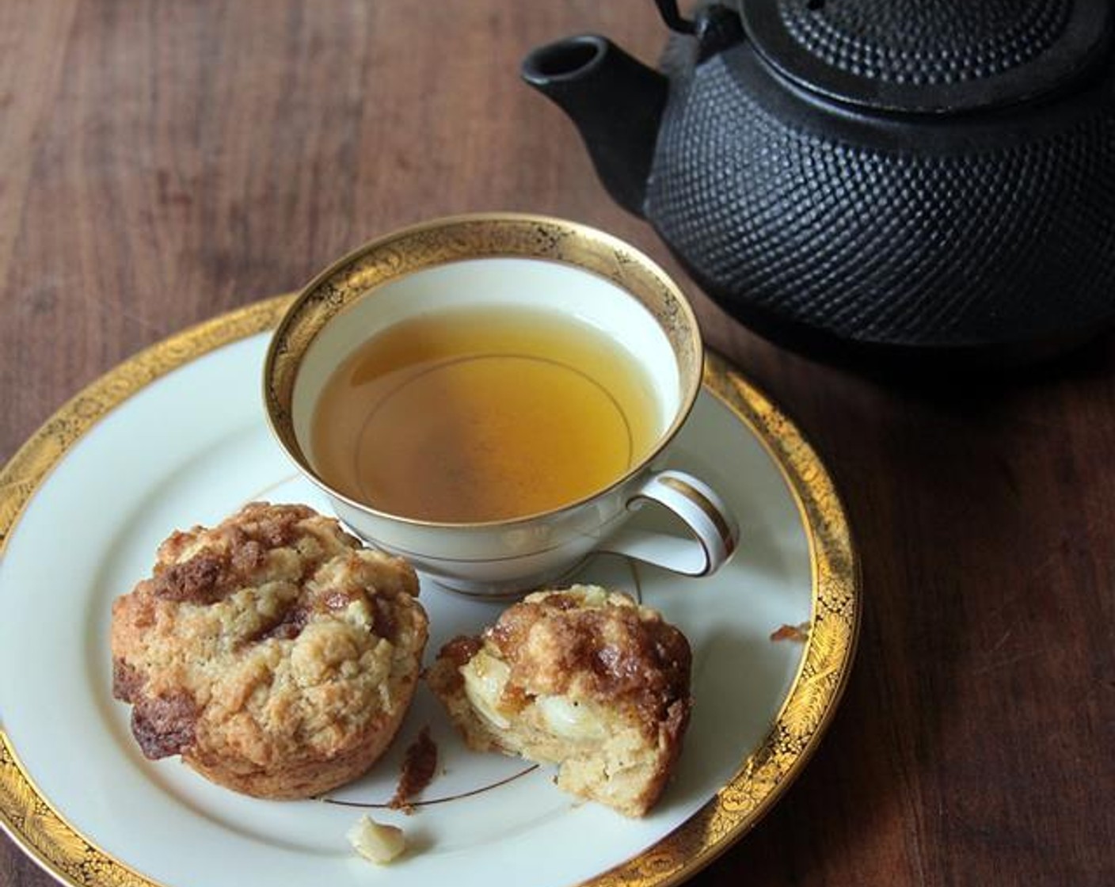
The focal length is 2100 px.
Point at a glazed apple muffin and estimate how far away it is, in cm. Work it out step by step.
Position in the image: (270, 652)
Endpoints: (114, 663), (424, 641)
Span in pixels = √((424 - 114)² + (663 - 641)²) = 311 px
Physical span ≈ 6.4 cm
Depth = focal length × physical span / span in pixels = 2100 × 6.4 / 311 = 43.2 cm
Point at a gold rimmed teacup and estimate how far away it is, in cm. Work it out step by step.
Position in the image: (508, 283)
Endpoints: (314, 280), (736, 524)
Span in pixels = √((736 - 314)² + (524 - 280)²) = 487 px
Physical span ≈ 11.0 cm
Depth = focal length × physical span / span in pixels = 2100 × 11.0 / 487 = 47.4 cm
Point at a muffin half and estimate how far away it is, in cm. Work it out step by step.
Position in the image: (574, 690)
Endpoints: (443, 649), (686, 726)
Span in pixels = √((686 - 443)² + (726 - 649)²) = 255 px
Physical span ≈ 5.2 cm
Depth = focal length × physical span / span in pixels = 2100 × 5.2 / 255 = 42.8 cm
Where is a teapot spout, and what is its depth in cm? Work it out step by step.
Position in the image: (604, 108)
Endpoints: (565, 39), (642, 213)
Span in pixels = √((642 - 565)² + (213 - 39)²) = 190 px
Physical span ≈ 4.6 cm
Depth = focal length × physical span / span in pixels = 2100 × 4.6 / 190 = 50.8 cm
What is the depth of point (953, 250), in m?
0.47
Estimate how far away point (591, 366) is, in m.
0.49
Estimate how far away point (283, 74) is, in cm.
62.2
